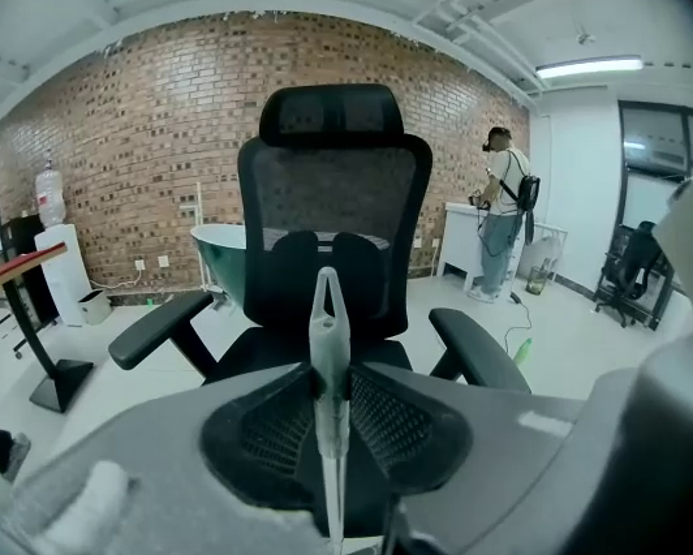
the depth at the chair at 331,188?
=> 45.1 cm
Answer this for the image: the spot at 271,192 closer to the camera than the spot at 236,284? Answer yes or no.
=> yes
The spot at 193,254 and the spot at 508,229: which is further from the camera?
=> the spot at 508,229
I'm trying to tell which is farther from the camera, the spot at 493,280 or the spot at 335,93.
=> the spot at 493,280
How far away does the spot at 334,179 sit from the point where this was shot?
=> 44.7 cm
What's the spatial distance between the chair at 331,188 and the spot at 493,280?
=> 186.0 cm
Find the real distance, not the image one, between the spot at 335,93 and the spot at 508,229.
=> 185.0 cm
